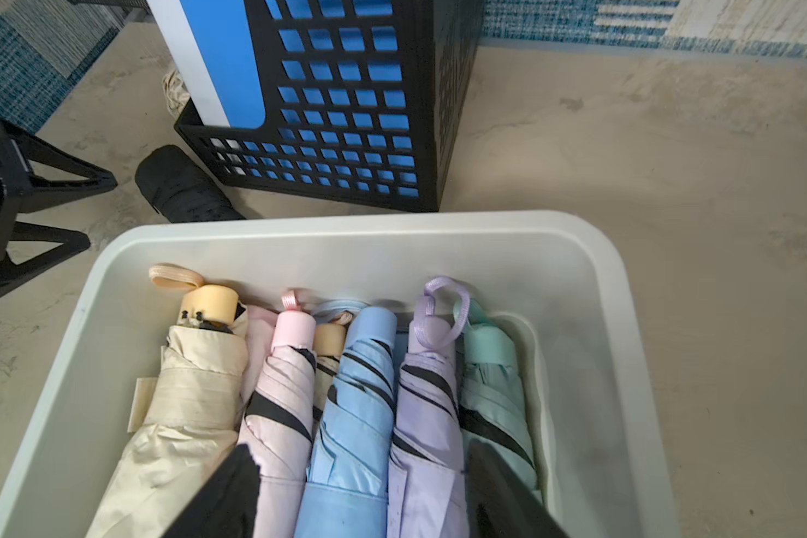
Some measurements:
sideways offset of the umbrella at (339, 534) from fingertips (centimeters; count right as positive) = -1.2
remaining stroke from the fingertips to the storage box at (536, 263) (centimeters) = 11.1
gripper advance to level with the umbrella at (339, 534) (centimeters) = 4.4
the storage box at (536, 263) lateral position vs fingertips (centimeters; count right as positive) = 9.1
Vertical direction from the gripper's centerline to the umbrella at (339, 534) in wrist view = down
